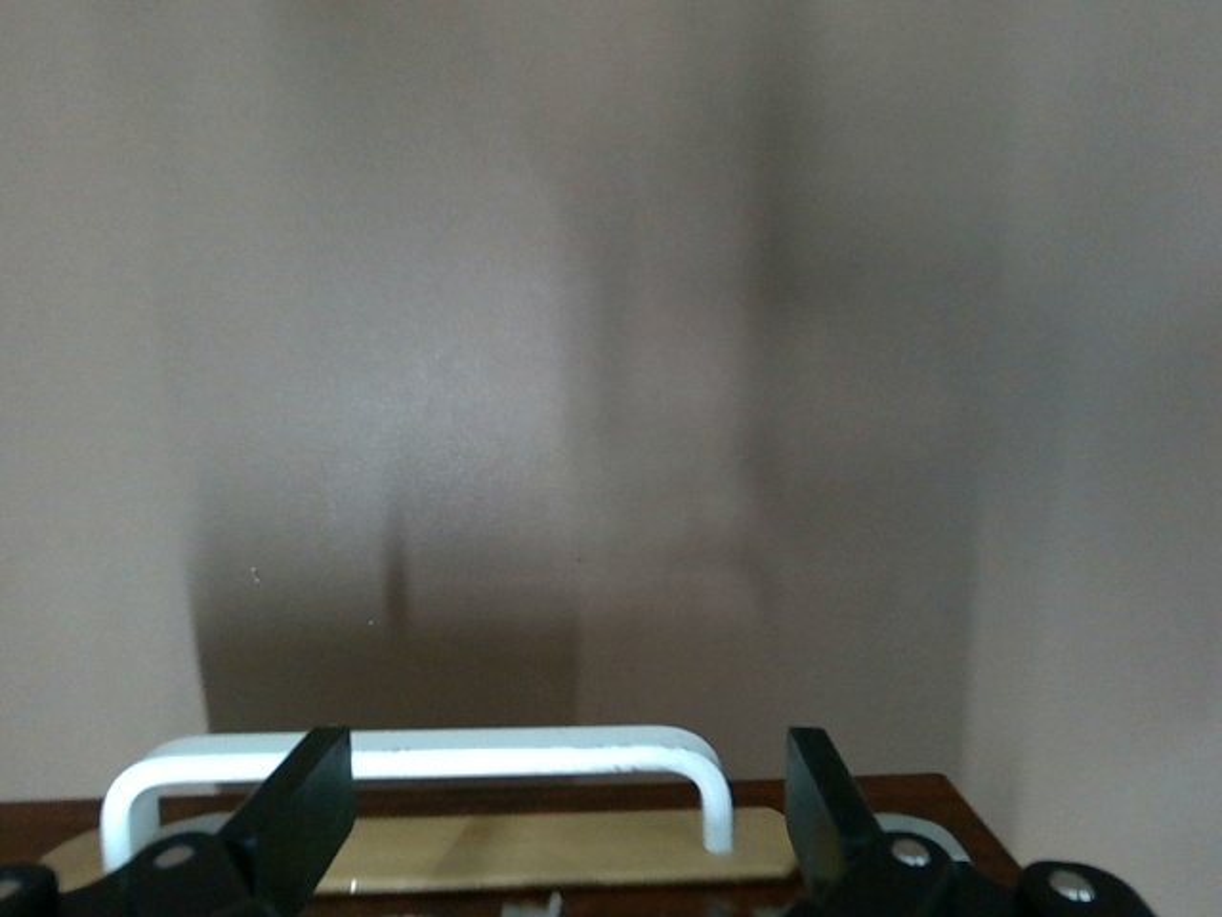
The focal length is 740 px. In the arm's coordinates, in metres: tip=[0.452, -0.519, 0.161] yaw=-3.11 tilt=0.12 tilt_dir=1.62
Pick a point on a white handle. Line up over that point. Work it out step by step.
White handle: at (558, 749)
Where the gripper would land: (592, 527)
Gap right in the image: about -0.005 m
Gap up in the image: about -0.019 m
Image right, in the arm's axes = (cos(yaw), sin(yaw)) = (cos(-3.11), sin(-3.11)) = (-1.000, -0.032)
Image up, in the arm's axes = (-sin(yaw), cos(yaw)) = (0.032, -1.000)
Move = gap right * image right + gap up * image up = -0.005 * (-1.000, -0.032) + (-0.019) * (0.032, -1.000) = (0.004, 0.019) m
Goal = tip + move = (0.452, -0.519) + (0.004, 0.019) = (0.456, -0.500) m
Distance to move = sqrt(0.004^2 + 0.019^2) = 0.019 m
Lined up already (within 0.02 m)? 0.019 < 0.02, so yes
